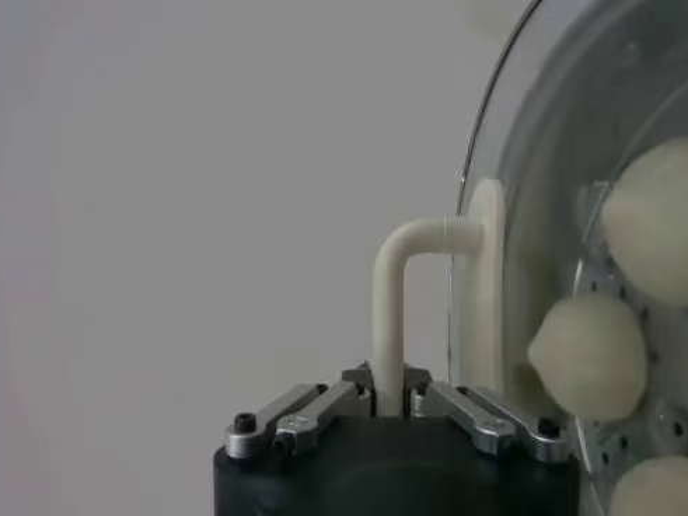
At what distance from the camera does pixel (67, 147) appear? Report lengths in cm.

Estimated at 52.4 centimeters.

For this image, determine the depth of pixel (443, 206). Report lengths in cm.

Around 51.4 centimeters.

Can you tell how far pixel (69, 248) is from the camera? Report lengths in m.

I'd estimate 0.505 meters.

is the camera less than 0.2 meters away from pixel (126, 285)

No

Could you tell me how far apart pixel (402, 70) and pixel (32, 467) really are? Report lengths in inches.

The distance is about 22.9 inches.

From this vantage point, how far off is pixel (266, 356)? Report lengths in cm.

48.7 centimeters, roughly.

